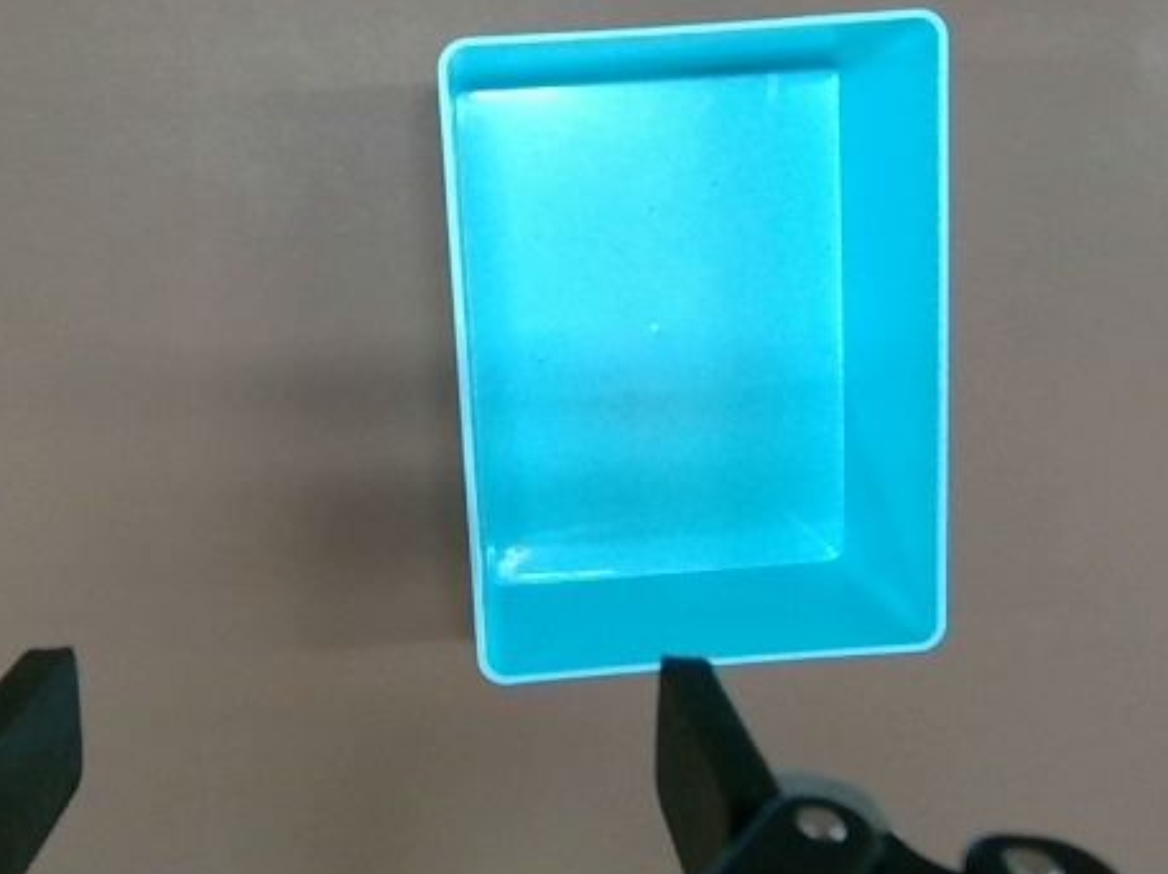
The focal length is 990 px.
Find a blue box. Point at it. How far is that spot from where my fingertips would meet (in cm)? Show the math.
Where the fingertips would meet: at (377, 681), depth ≈ 16.4 cm
Blue box: at (700, 210), depth ≈ 57.0 cm
Ahead = object depth − fingertip depth = 57.0 − 16.4 = 40.6 cm
Right of the fingertips ≈ 15.9 cm
Down from the fingertips ≈ -12.5 cm
Total distance = √(ahead² + right² + down²) = √(40.6² + 15.9² + (-12.5)²) = 45.4 cm
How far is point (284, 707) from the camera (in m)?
0.606
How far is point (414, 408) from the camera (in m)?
0.584
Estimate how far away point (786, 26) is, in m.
0.464
